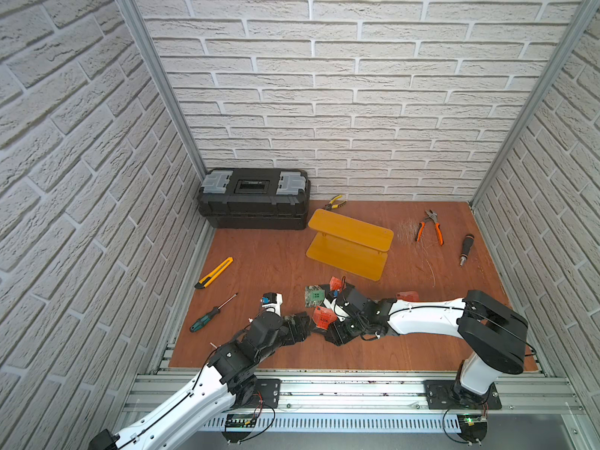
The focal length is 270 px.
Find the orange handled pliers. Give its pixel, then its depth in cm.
(431, 215), 116.7 cm
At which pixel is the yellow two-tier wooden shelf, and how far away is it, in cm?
(342, 242), 94.2 cm
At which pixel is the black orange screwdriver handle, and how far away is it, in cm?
(468, 241), 107.8 cm
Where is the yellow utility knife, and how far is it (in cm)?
(204, 282), 96.1 cm
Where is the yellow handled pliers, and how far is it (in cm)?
(330, 205), 121.2 cm
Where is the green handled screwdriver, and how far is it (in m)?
(200, 322), 0.858 m
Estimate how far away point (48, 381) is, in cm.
53.3
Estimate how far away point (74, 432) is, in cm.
58.7
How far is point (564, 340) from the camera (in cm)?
79.2
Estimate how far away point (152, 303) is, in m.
0.839
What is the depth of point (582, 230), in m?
0.728
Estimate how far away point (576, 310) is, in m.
0.750
